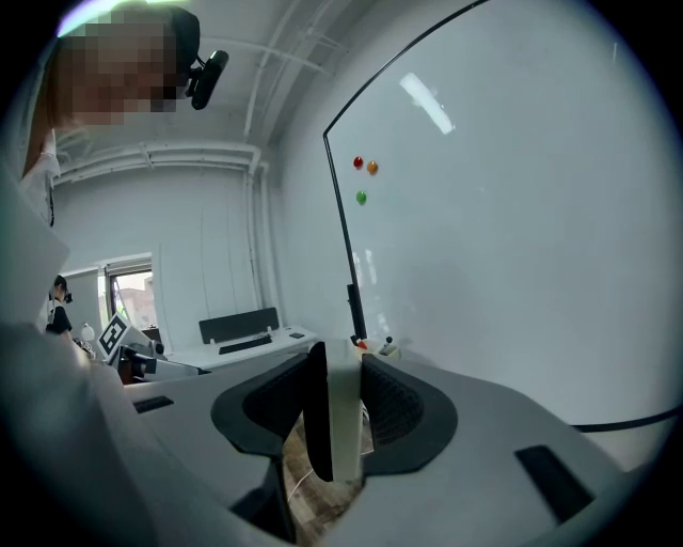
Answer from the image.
### What's the camera depth reading for point x=266, y=315 (cm)?
159

### What's the camera depth reading for point x=218, y=343 (cm)?
126

### What's the camera depth reading for point x=321, y=225 (cm)?
125

### What's the camera depth reading for point x=266, y=232 (cm)?
174

### What's the camera depth reading for point x=213, y=175 (cm)?
147

### What's the camera depth reading for point x=221, y=340 (cm)?
129

### What distance separates point x=229, y=199 from the camera (cm)?
158

### How far from point x=218, y=343 is point x=266, y=232 (cm)?
128

